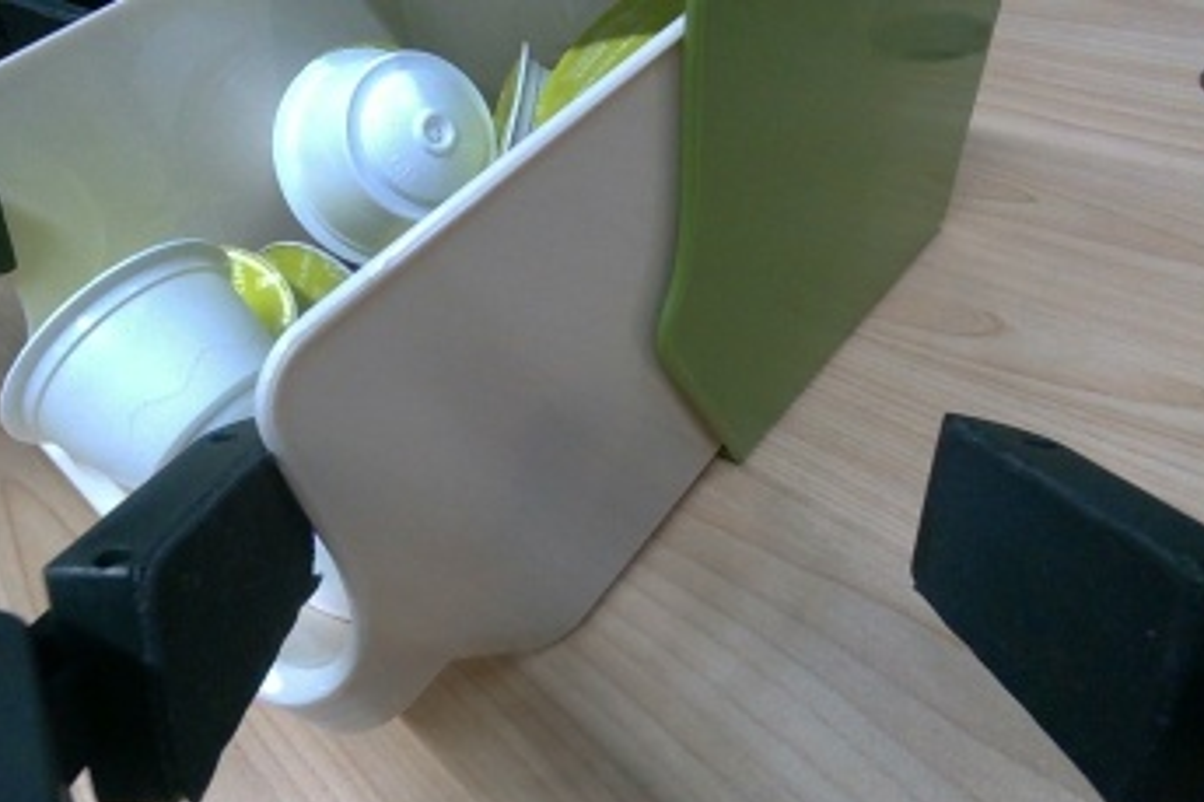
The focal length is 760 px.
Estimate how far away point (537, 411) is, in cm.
10.6
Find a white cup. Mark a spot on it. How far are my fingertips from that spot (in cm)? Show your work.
Where the fingertips would meet: pixel (597, 464), depth: about 11.2 cm
White cup: pixel (134, 372), depth: about 15.1 cm
Forward = object depth - fingertip depth = 15.1 - 11.2 = 3.9 cm
Right of the fingertips: about -8.9 cm
Down from the fingertips: about -1.6 cm
Total distance = sqrt(forward^2 + right^2 + down^2) = sqrt(3.9^2 + (-8.9)^2 + (-1.6)^2) = 9.8 cm
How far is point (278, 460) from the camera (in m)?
0.077
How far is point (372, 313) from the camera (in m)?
0.077
